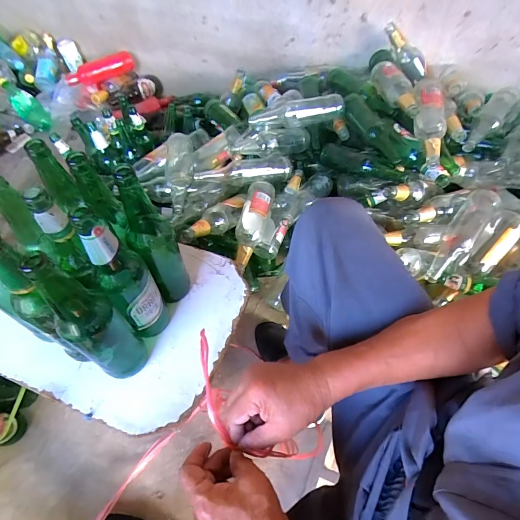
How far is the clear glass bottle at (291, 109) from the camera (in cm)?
90.8
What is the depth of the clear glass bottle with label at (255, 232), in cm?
81.4
